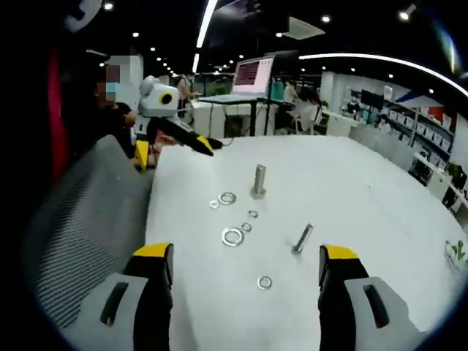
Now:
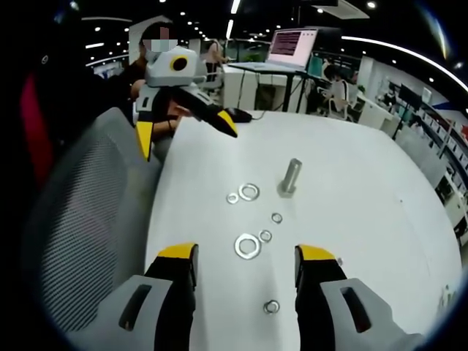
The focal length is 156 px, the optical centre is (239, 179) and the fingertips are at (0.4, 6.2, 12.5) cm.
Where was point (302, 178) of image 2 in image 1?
[270, 182]
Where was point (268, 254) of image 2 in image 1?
[250, 243]
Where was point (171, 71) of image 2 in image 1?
[160, 104]
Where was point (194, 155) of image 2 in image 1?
[177, 175]
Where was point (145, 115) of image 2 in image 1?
[142, 137]
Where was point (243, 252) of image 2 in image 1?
[228, 241]
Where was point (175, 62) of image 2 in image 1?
[163, 97]
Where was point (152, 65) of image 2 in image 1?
[146, 99]
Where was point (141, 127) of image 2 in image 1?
[140, 145]
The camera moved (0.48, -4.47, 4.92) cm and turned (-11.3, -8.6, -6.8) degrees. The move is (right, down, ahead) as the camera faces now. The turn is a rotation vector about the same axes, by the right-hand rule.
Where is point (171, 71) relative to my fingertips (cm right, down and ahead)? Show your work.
Match in image 1: (160, 104)
Lens distortion: large, but it has little effect on this depth
Corrected for the turn = (160, 104) rotated by (11.3, 8.6, 6.8) degrees = (191, 59)
Parallax in x = 191 - 171 = 20 px
Pixels from centre = 191 - 239 = -48 px
Depth = (focal length × move right - pixels from centre × move ahead) / parallax = (156 × 0.48 - (-48) × 4.92) / 20 = (74.88 - (-236.16)) / 20 = 311.04 / 20 = 15.6 cm
Right of the camera ≈ -9.0 cm
Down from the camera ≈ -14.4 cm
From the fingertips = (right, down, depth) - fingertips = (-9.0, -14.4, 15.6) - (0.4, 6.2, 12.5) = (-9.4, -20.6, 3.1) cm
If I closed now, would that point be between the fingertips? no
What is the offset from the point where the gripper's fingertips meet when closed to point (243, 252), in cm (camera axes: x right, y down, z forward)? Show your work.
Match in image 1: (228, 241)
Lens distortion: small
Corrected for the turn = (228, 241) rotated by (11.3, 8.6, 6.8) degrees = (246, 207)
Parallax in y = 207 - 252 = -45 px
Pixels from centre = 207 - 179 = 28 px
Depth = (focal length × move down - pixels from centre × move ahead) / parallax = (156 × (-4.47) - 28 × 4.92) / (-45) = (-697.32 - 137.76) / (-45) = -835.08 / (-45) = 18.6 cm
Right of the camera ≈ 0.5 cm
Down from the camera ≈ 9.5 cm
From the fingertips = (right, down, depth) - fingertips = (0.5, 9.5, 18.6) - (0.4, 6.2, 12.5) = (0.1, 3.3, 6.1) cm
If I closed now, would that point be between the fingertips? no
